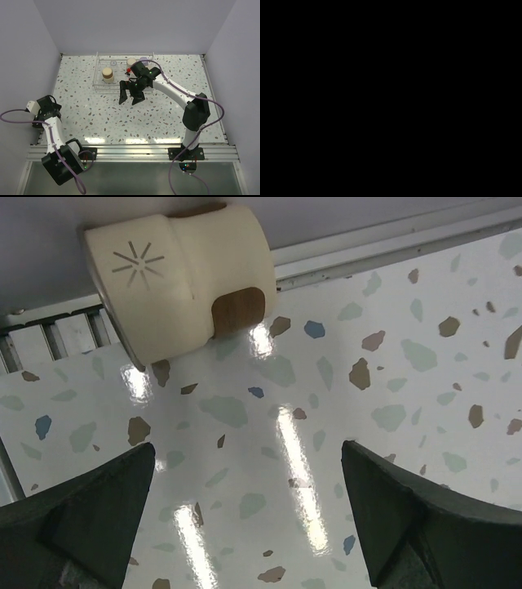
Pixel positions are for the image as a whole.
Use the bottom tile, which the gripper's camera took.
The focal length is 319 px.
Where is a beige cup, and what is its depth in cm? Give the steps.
Location: (175, 279)
Endpoints: (104, 304), (266, 241)
Apparent span = √((266 - 104)² + (304 - 241)²) = 174 px
Physical span ≈ 8.3 cm
Depth = focal length × physical span / apparent span = 319 × 8.3 / 174 = 15.2 cm
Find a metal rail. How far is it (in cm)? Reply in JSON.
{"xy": [383, 234], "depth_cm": 24.3}
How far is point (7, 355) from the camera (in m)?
0.21
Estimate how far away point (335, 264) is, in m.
0.23
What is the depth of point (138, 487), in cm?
12.8
